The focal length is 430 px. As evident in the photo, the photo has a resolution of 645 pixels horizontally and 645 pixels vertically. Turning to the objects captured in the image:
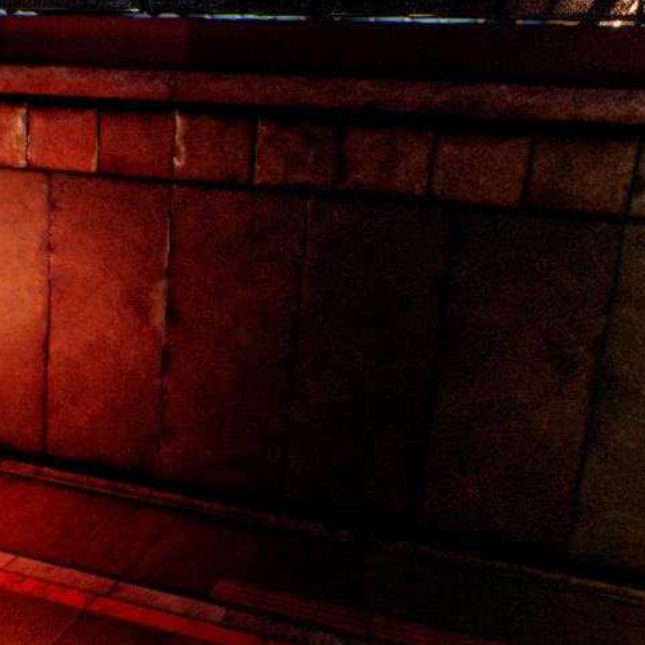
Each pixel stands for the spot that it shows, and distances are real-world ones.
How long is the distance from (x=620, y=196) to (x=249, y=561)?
260 inches

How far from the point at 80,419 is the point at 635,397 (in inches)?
318

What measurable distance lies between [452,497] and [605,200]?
441cm

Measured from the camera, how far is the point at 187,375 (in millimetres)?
6612

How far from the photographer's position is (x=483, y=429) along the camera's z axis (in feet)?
19.4

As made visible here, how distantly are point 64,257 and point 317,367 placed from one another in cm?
430

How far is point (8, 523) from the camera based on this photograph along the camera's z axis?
6220mm

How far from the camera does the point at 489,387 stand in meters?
5.81

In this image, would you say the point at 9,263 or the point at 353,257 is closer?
the point at 353,257

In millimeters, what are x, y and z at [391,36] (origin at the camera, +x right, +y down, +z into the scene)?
(918, -3813, 5329)

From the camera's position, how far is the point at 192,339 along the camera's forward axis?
21.3 feet

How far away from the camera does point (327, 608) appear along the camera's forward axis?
5255 mm

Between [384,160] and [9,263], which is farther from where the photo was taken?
[9,263]

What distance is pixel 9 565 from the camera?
549cm

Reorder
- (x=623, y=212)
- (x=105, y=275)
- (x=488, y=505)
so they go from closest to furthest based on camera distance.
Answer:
(x=623, y=212), (x=488, y=505), (x=105, y=275)

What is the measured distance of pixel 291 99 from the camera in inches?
212

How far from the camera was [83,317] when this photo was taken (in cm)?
681

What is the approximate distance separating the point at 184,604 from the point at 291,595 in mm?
1211

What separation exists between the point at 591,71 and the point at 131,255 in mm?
6735

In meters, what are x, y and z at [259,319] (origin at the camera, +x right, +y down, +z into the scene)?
(-0.91, -0.08, 6.23)

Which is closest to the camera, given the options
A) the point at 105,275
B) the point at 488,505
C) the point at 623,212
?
the point at 623,212

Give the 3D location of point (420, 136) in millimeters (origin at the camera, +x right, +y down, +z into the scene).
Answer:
(1279, -2430, 5314)

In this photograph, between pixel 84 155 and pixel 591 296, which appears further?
pixel 84 155
